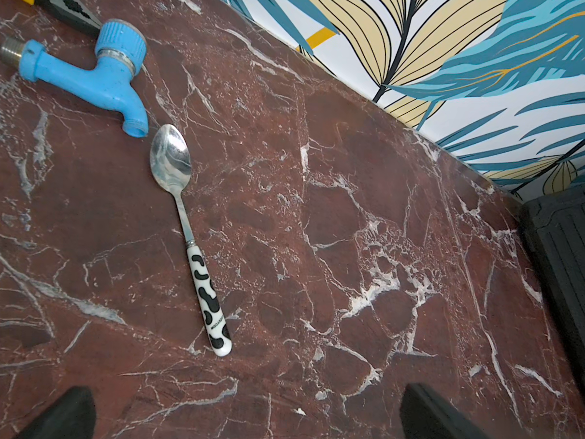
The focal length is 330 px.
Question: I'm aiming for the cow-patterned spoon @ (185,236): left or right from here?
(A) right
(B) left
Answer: B

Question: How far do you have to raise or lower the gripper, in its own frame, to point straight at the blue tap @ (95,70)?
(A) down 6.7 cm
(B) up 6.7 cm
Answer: B

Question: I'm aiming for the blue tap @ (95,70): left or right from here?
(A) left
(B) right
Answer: A

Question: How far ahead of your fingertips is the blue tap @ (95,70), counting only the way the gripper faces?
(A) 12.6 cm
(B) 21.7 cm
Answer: B

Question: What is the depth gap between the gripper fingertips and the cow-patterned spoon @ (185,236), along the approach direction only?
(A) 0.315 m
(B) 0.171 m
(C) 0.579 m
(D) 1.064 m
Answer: B

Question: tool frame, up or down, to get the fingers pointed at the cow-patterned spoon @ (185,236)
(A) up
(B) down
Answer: B

